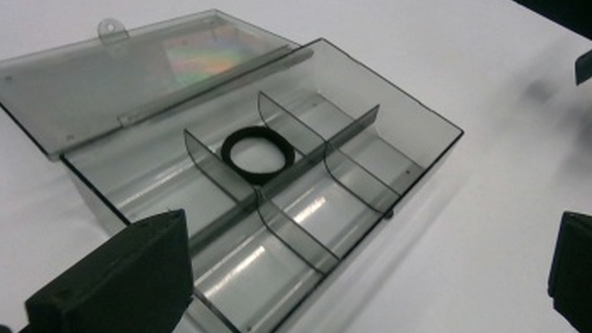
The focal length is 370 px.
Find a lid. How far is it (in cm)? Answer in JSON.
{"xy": [77, 90], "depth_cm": 24.0}
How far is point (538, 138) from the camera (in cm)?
33.2
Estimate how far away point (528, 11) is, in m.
0.512
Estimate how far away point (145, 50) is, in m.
0.280
